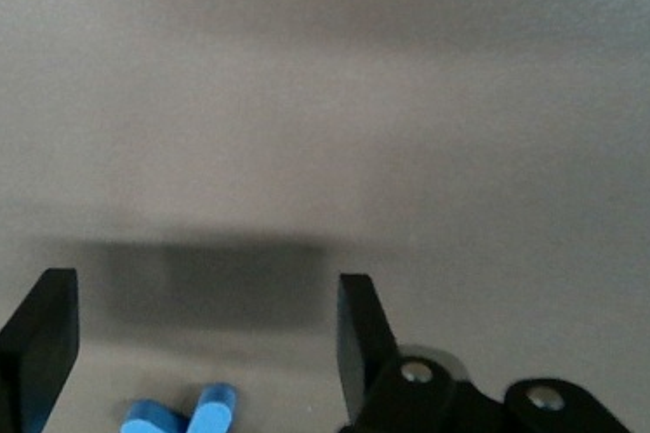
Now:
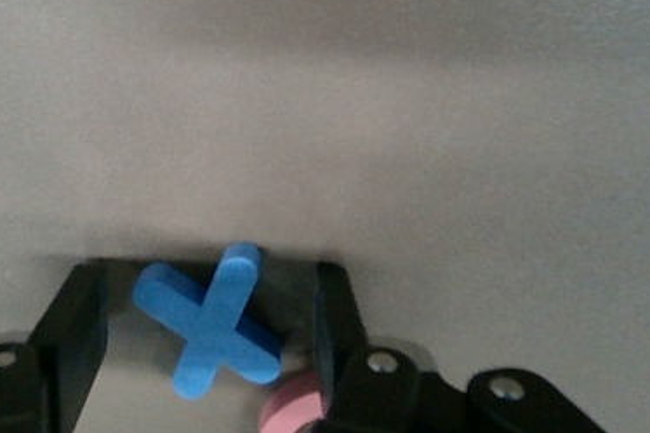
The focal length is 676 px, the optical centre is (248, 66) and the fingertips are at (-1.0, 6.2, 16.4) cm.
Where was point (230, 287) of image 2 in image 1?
[208, 425]
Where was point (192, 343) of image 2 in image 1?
out of view
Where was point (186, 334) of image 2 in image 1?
out of view
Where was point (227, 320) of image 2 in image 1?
out of view
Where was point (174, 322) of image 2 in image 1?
out of view
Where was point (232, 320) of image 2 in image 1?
out of view
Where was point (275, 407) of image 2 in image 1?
out of view
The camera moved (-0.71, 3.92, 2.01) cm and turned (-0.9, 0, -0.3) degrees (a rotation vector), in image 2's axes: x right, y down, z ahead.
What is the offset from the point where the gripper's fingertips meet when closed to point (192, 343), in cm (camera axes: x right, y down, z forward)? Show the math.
In image 1: out of view, so can't triangulate
Estimated depth ≈ 15.0 cm
Right of the camera = (x − centre x) × depth / focal length = (192 − 248) × 15.0 / 676 = -1.2 cm
Down from the camera = (y − centre y) × depth / focal length = (343 − 66) × 15.0 / 676 = 6.1 cm
From the fingertips = (right, down, depth) − fingertips = (-1.2, 6.1, 15.0) − (-1.0, 6.2, 16.4) = (-0.2, -0.1, -1.4) cm
Between the fingers? yes
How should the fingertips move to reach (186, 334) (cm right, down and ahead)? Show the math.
In image 1: out of view, so can't triangulate
Estimated depth ≈ 15.0 cm
Right of the camera = (x − centre x) × depth / focal length = (186 − 248) × 15.0 / 676 = -1.4 cm
Down from the camera = (y − centre y) × depth / focal length = (334 − 66) × 15.0 / 676 = 5.9 cm
From the fingertips = (right, down, depth) − fingertips = (-1.4, 5.9, 15.0) − (-1.0, 6.2, 16.4) = (-0.4, -0.3, -1.4) cm
Between the fingers? yes
